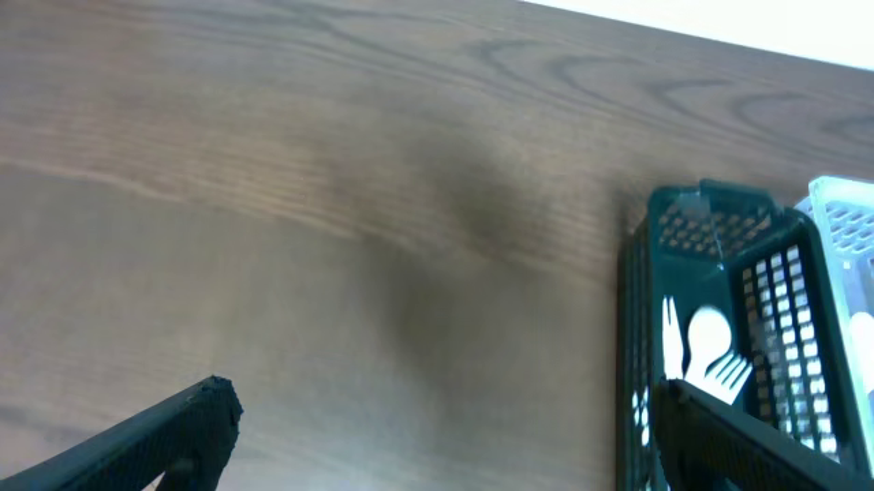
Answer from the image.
How far apart sideways are the gripper tips and the spoon at <708, 326>, and in what direction (centimeters)? Leave out the unit. Count left as positive.
-22.5

What's the straight-line gap from fingertip to the white basket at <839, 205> (centimeters)? Leave out the unit.
43.3

Quick one: depth of the spoon at <708, 326> (centimeters)? Leave out the unit.
37.0

